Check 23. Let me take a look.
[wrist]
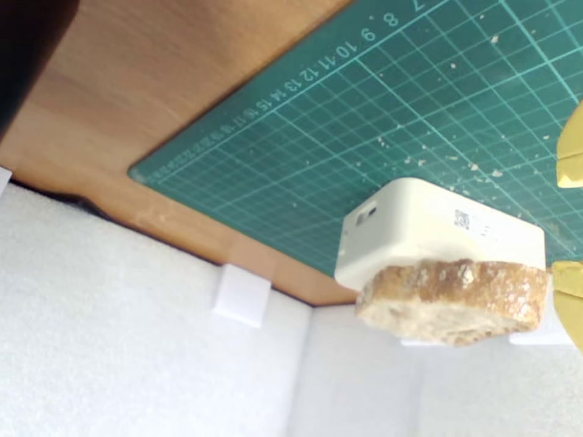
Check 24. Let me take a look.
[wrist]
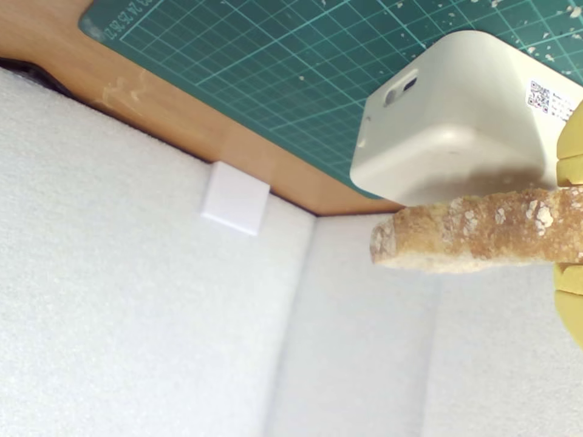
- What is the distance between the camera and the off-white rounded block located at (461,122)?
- 20.9 cm
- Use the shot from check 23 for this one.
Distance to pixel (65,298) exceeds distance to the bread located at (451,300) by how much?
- 21.4 cm
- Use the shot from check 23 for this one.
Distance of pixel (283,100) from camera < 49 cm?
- Yep
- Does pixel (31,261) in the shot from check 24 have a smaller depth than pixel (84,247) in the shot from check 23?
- Yep
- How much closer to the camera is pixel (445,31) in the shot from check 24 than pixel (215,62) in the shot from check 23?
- 4.2 cm
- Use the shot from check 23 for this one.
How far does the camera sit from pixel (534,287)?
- 25.2 cm
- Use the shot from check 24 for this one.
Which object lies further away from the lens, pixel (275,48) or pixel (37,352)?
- Pixel (37,352)
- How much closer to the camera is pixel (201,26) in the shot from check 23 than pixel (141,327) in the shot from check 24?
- 21.9 cm
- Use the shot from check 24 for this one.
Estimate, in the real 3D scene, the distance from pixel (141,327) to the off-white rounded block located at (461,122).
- 38.0 cm
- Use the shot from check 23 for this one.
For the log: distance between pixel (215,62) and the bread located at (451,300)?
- 20.0 cm
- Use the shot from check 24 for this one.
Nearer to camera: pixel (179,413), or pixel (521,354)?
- Pixel (521,354)
